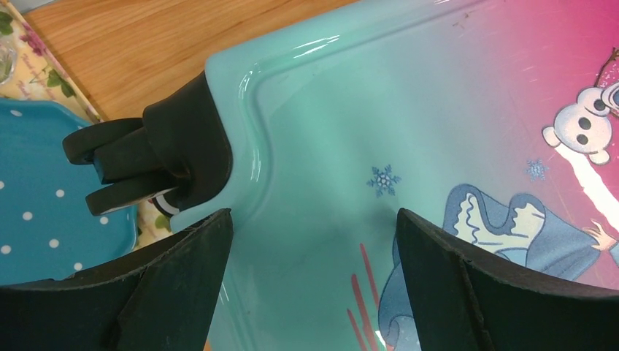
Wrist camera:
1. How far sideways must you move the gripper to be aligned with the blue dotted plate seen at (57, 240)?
Left 0.236 metres.
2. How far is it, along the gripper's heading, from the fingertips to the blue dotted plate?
0.054 metres.
